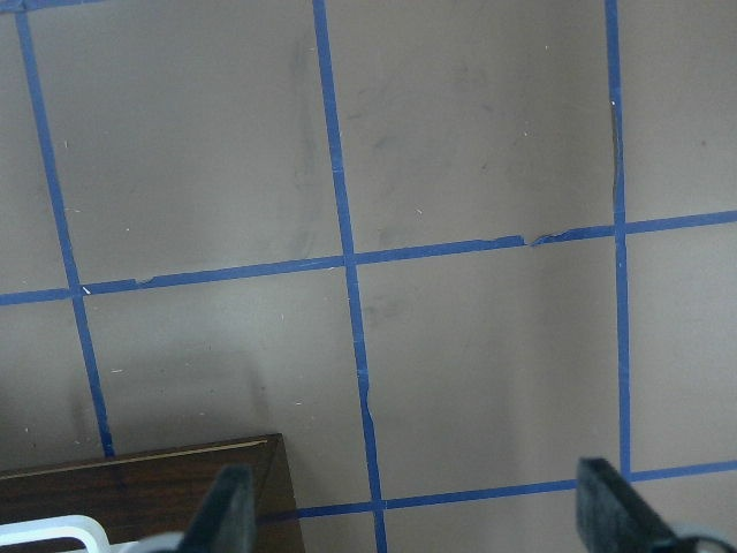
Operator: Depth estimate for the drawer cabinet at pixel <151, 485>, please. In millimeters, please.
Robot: 451
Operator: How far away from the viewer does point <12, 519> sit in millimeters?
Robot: 429
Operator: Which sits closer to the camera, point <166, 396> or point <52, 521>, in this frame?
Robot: point <52, 521>
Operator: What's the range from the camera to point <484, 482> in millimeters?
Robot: 510
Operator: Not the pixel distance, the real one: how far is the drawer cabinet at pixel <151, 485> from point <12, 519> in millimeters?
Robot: 109
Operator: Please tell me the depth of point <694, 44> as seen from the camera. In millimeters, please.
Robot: 442
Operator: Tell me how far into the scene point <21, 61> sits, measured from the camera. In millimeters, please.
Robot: 440
